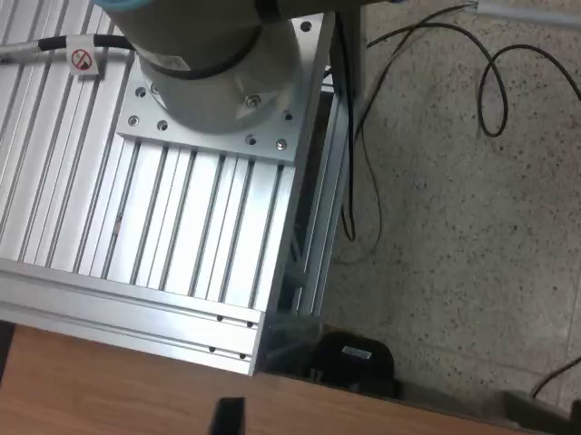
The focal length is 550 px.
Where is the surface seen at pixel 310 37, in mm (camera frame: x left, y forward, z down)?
(-20, 548, -179)

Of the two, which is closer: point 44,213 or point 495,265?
point 44,213

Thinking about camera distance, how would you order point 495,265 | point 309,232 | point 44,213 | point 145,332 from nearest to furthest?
1. point 145,332
2. point 44,213
3. point 309,232
4. point 495,265

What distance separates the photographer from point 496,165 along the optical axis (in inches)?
49.56

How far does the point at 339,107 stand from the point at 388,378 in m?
0.601

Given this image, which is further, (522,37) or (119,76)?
(522,37)

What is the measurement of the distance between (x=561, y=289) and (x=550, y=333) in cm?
9.6

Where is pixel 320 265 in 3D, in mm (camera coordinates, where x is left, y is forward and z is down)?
(-62, 1135, 96)

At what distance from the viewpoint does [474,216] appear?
4.088ft

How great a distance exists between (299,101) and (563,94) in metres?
0.965

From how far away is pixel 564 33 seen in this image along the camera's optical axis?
1292mm

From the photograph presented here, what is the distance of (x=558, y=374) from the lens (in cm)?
116.4

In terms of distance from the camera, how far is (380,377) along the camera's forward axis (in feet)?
2.707

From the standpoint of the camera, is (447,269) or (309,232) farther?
(447,269)

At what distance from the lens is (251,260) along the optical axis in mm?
524

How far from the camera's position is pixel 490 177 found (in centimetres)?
125.6

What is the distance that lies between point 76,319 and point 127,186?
0.137 meters

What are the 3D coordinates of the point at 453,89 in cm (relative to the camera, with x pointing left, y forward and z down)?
(-38.2, 130.4, -30.4)

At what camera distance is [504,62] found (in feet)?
4.250

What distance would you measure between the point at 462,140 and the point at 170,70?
0.978 m

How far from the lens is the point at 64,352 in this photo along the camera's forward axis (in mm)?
597

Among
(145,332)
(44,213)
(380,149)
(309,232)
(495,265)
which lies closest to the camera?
(145,332)

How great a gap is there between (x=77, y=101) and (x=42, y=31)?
95mm
